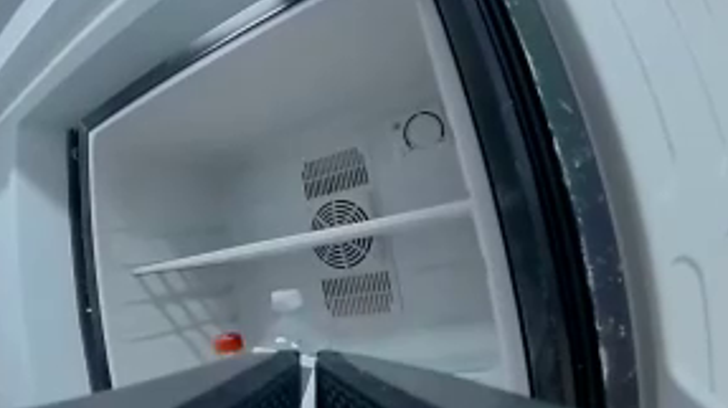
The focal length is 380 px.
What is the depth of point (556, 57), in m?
0.14
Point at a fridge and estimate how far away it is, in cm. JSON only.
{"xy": [528, 148], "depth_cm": 13.9}
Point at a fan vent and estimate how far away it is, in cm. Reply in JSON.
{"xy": [343, 171], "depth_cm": 45.1}
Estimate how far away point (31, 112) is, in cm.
139.6
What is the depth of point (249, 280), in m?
0.50
